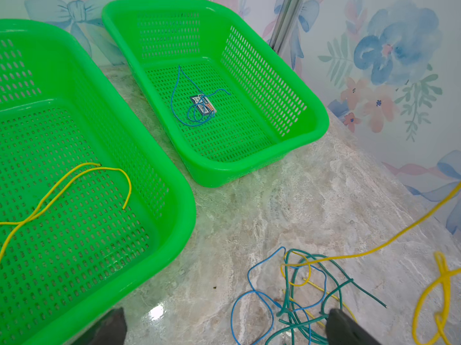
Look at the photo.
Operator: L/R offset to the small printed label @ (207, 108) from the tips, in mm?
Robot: 41mm left
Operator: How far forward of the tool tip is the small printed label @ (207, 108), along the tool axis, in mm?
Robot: 400mm
